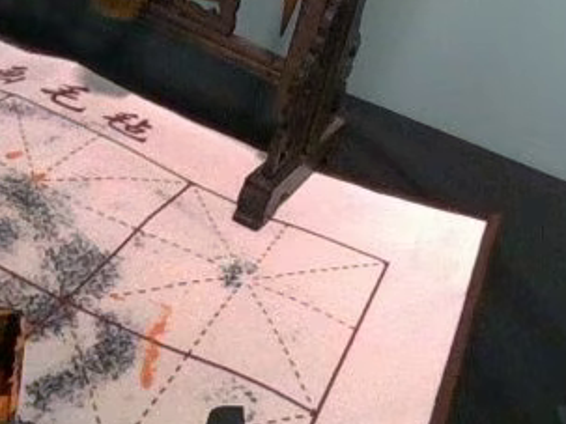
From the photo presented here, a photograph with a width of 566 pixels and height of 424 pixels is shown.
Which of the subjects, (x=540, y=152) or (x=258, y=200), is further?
(x=540, y=152)

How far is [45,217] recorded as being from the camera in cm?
31.1

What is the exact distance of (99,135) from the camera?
1.204 ft

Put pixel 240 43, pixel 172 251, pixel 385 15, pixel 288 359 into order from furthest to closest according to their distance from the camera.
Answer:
pixel 385 15
pixel 240 43
pixel 172 251
pixel 288 359

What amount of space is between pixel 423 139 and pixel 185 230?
0.187m

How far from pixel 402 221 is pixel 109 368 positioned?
0.545ft

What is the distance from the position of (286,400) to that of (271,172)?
11.1 cm

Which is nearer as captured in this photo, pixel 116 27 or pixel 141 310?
pixel 141 310

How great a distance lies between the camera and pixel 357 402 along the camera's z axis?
0.875 feet

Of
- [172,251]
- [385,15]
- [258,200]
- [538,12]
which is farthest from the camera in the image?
[385,15]

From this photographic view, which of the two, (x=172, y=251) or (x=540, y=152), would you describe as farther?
(x=540, y=152)

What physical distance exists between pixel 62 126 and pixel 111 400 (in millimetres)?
163

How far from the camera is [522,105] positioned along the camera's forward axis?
44.5cm

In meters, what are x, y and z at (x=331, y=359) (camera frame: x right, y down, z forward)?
(0.019, 0.056, 0.281)

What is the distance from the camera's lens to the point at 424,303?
12.51 inches

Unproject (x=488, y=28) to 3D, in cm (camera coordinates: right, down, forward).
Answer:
(12.5, -11.1, 43.2)

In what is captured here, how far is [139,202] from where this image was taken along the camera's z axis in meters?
0.333

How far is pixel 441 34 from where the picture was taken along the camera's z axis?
444mm

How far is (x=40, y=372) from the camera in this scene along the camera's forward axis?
0.252m

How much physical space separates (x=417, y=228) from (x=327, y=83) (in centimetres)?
8.6

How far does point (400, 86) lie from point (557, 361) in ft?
0.719

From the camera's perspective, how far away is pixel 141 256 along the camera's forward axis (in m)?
0.306

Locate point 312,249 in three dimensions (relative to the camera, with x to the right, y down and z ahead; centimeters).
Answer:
(1.4, 1.7, 33.4)
